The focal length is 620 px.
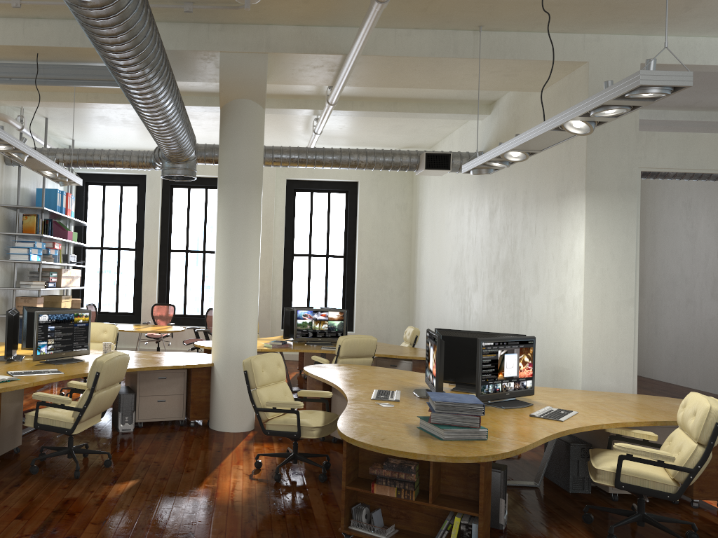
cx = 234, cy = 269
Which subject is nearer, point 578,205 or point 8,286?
point 578,205

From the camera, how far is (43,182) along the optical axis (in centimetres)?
1094

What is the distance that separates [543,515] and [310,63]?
195 inches

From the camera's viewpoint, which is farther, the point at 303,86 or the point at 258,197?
the point at 303,86

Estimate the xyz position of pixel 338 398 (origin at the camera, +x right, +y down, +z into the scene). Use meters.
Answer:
(1.08, 1.36, 6.51)

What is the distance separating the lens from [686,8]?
235 inches

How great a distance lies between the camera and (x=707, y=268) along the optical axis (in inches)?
438

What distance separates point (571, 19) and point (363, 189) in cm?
731

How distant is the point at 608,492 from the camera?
5240 millimetres

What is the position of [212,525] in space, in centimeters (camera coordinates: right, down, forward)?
(-15, 175, 426)

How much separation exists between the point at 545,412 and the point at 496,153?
90.6 inches

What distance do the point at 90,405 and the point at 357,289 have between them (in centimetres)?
926

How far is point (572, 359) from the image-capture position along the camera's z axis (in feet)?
22.1

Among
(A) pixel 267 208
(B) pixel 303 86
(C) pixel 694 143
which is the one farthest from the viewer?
(A) pixel 267 208

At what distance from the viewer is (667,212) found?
481 inches

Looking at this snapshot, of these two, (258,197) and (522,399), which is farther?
(258,197)

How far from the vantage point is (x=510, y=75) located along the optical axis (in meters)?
7.11

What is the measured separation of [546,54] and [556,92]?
2.74 feet

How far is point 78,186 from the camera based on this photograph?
45.4ft

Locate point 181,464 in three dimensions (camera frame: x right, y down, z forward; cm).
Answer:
(-48, 177, 563)

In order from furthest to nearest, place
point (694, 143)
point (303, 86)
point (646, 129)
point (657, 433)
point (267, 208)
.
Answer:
point (267, 208) → point (646, 129) → point (303, 86) → point (694, 143) → point (657, 433)

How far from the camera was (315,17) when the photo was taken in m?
6.44

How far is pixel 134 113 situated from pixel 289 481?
23.5ft
